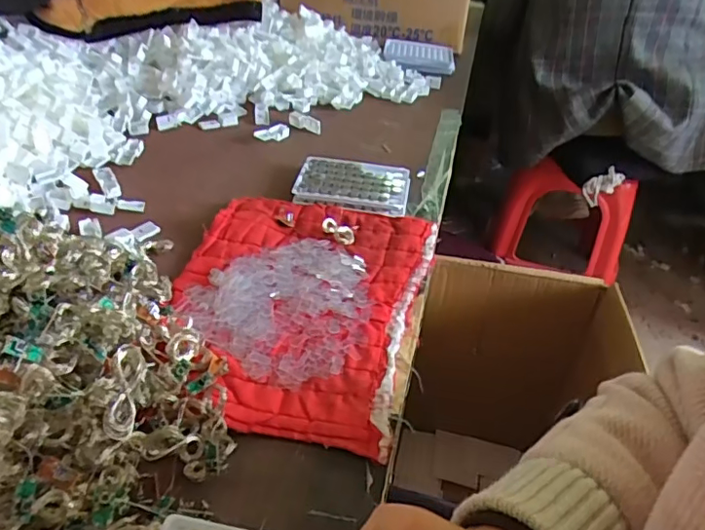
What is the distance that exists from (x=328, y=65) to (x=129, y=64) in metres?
0.322

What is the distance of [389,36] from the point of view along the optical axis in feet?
3.709

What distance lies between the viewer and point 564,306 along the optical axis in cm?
93.9

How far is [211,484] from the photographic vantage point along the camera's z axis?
353mm

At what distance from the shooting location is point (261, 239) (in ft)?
1.842

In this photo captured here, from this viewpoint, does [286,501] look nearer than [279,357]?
Yes

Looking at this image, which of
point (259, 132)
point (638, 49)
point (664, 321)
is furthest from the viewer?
point (664, 321)

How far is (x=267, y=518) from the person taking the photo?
0.341m

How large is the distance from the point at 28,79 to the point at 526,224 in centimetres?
133.5

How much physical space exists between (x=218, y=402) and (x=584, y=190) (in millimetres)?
1089

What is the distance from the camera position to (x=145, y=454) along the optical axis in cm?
35.4

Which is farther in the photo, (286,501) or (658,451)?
(286,501)

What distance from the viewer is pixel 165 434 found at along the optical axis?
359 mm

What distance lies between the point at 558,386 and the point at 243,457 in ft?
2.718

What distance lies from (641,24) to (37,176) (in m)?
1.173

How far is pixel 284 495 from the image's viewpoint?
354mm

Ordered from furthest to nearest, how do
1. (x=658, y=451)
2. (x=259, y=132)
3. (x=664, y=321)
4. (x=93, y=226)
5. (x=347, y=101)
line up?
1. (x=664, y=321)
2. (x=347, y=101)
3. (x=259, y=132)
4. (x=93, y=226)
5. (x=658, y=451)

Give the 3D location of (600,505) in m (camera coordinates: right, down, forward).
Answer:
(0.120, 0.116, 0.264)

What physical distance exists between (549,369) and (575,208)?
26.23 inches

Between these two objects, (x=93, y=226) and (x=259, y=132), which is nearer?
(x=93, y=226)

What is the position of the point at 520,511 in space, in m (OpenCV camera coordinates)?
(0.078, 0.114, 0.252)

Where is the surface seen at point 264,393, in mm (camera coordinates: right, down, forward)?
(-66, 96, 411)

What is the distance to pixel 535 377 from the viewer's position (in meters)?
1.045
